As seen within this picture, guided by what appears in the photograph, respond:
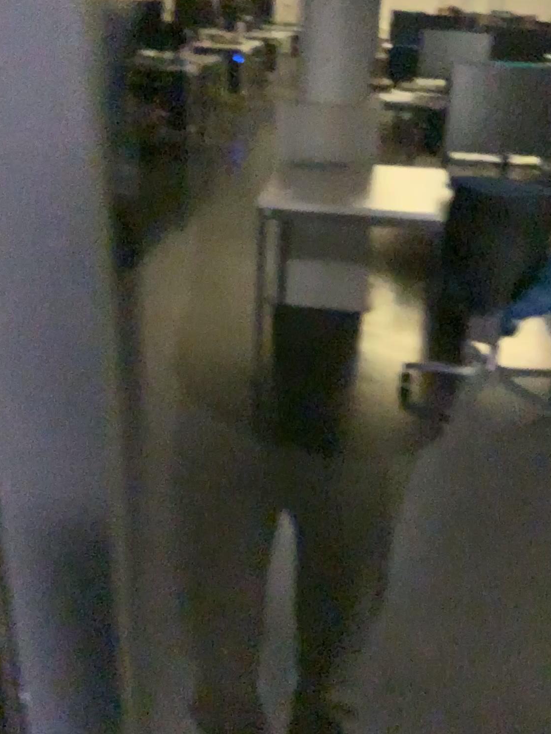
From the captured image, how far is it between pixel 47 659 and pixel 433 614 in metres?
1.75

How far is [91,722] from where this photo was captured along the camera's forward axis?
47cm

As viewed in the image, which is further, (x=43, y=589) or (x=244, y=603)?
(x=244, y=603)

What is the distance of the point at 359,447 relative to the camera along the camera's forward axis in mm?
1006

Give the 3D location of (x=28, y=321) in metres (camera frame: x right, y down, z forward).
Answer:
(-0.11, -0.02, 0.36)

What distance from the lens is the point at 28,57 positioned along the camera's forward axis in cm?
33

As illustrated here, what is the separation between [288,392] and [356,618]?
1.19 ft

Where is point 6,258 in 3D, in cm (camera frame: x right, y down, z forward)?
(-11, -5, 34)

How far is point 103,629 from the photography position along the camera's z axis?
47 centimetres

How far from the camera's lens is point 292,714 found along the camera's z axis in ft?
5.54

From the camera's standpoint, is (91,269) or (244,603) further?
(244,603)

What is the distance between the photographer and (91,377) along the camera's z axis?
1.39ft

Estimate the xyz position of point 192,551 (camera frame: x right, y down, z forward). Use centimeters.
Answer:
(-23, 50, 220)

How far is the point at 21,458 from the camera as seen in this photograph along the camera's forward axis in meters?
0.39

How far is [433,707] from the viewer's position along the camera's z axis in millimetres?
1770

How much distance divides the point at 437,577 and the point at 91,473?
189 cm

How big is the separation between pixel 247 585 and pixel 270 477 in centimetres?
41

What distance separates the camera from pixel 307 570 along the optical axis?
75.5 inches

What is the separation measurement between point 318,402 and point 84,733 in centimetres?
58

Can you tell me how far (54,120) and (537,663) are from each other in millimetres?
1876
